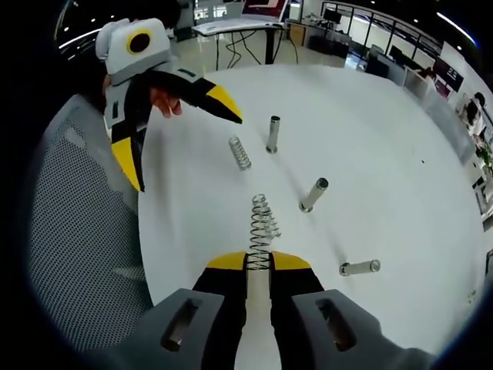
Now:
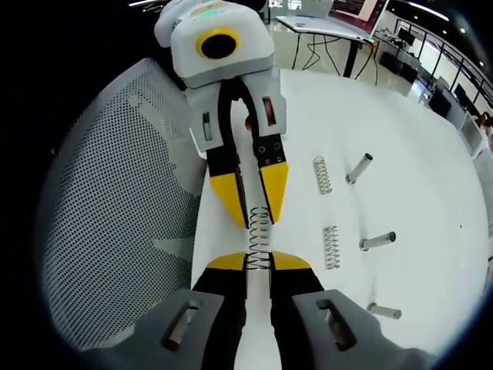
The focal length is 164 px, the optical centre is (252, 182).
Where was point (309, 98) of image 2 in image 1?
hidden
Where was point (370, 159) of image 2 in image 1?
[278, 119]
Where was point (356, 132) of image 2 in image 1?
[273, 107]
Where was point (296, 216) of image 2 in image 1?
[221, 198]
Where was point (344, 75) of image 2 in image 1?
[266, 63]
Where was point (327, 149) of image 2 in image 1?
[244, 130]
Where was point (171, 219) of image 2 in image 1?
[117, 233]
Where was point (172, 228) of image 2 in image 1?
[120, 242]
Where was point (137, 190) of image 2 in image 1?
[82, 210]
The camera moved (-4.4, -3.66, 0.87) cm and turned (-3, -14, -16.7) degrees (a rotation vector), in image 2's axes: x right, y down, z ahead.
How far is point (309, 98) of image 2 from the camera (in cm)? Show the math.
In image 1: hidden, so can't triangulate
Depth ≈ 30.2 cm
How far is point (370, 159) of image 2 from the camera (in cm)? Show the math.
In image 1: (278, 119)
Lens distortion: too large to triangulate
Depth ≈ 15.2 cm
